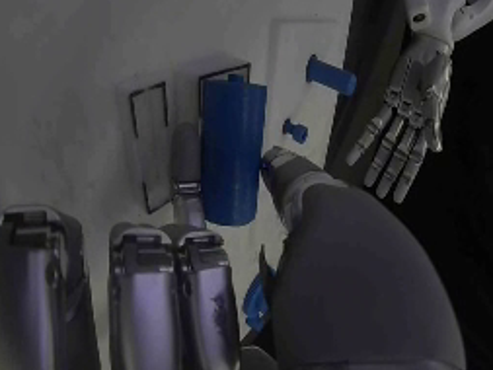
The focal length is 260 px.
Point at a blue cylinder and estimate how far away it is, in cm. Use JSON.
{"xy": [232, 110], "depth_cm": 12.3}
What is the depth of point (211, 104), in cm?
12.5
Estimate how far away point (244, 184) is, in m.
0.136
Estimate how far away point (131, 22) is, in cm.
10.1
